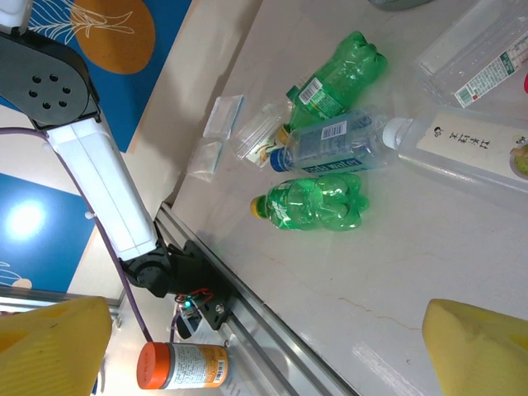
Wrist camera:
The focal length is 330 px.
Depth aside, aligning with the orange-capped container at pixel [167, 366] needs a move of 11.4 cm to the left and 27.5 cm down.
The axial distance from the jaws to the green bottle at pixel [328, 202] is 22.6 cm.
Compared with the jaws, the green bottle at pixel [328, 202] is off to the right.
To be level with the orange-capped container at pixel [167, 366], the gripper must still advance 17.9 cm.
